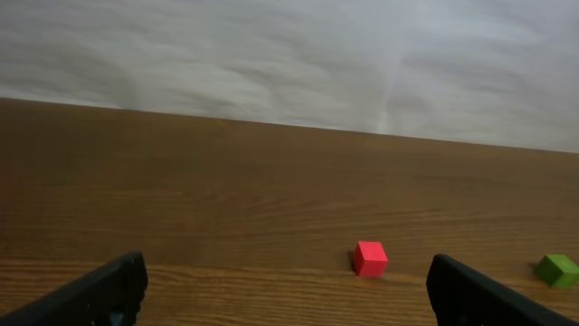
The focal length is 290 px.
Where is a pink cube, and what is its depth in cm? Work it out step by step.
Position in the image: (369, 258)
Endpoints: (370, 241), (370, 276)
Size in the image = 276 - 241 = 35 px
Physical size: about 3.7 cm
Depth = focal length * physical size / size in the image = 290 * 3.7 / 35 = 30.7 cm
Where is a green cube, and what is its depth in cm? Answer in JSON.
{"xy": [557, 270], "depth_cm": 33.0}
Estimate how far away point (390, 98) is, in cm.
62.7
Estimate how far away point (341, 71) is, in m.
0.595
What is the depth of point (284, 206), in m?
0.401
